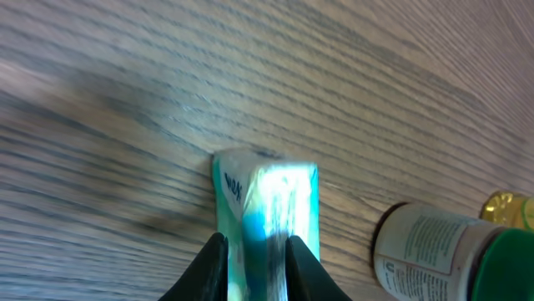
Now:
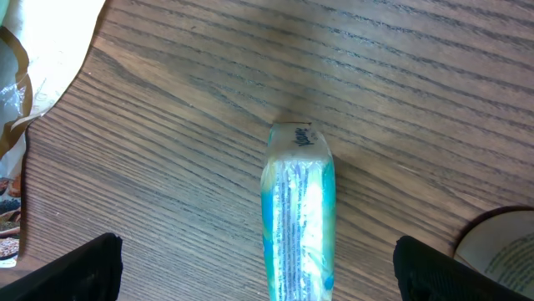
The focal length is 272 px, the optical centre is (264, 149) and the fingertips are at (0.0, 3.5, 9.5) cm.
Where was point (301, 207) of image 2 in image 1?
[290, 223]
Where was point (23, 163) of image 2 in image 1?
out of view
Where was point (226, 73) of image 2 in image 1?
[159, 97]
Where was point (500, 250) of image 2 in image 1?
[407, 237]
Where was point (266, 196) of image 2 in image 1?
[252, 219]
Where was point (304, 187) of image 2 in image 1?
[293, 199]
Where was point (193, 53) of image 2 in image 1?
[115, 72]
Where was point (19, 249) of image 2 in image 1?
out of view
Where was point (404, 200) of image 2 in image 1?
[333, 215]
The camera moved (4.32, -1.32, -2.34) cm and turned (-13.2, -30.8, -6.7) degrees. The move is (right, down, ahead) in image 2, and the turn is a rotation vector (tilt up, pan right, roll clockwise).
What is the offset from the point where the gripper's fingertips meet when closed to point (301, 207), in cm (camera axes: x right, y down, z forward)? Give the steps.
Same point in image 1: (290, 223)
Lens distortion: small
With the camera's turn undone = (290, 223) rotated by (13.2, 30.8, 6.7) degrees = (451, 179)
Parallax in x = 451 - 301 = 150 px
Pixels from centre = 451 - 264 = 187 px
Depth = (focal length * move right - pixels from centre * move ahead) / parallax = (272 * 4.32 - 187 * (-2.34)) / 150 = (1175.04 - (-437.58)) / 150 = 1612.62 / 150 = 10.8 cm
Right of the camera = (x - centre x) * depth / focal length = (301 - 264) * 10.8 / 272 = 1.5 cm
Down from the camera = (y - centre y) * depth / focal length = (207 - 149) * 10.8 / 272 = 2.3 cm
From the fingertips = (right, down, depth) - fingertips = (1.5, 2.3, 10.8) - (0.0, 3.5, 9.5) = (1.5, -1.2, 1.3) cm
Between the fingers? no
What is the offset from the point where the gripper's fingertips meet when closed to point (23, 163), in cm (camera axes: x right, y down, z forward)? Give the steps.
Same point in image 1: out of view, so can't triangulate
Depth: about 16.8 cm
Right of the camera: about -15.1 cm
Down from the camera: about 0.9 cm
From the fingertips = (right, down, depth) - fingertips = (-15.1, 0.9, 16.8) - (0.0, 3.5, 9.5) = (-15.1, -2.6, 7.3) cm
Between the fingers? no
